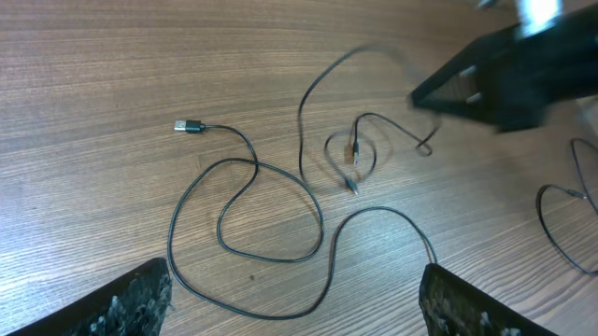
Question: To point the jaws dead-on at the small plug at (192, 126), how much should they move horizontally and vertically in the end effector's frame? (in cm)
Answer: 12.8 centimetres to the left / 4.1 centimetres down

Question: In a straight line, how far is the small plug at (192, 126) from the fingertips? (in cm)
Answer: 30.6 centimetres

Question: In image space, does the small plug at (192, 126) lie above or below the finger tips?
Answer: above

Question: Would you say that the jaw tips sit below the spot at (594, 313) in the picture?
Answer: no

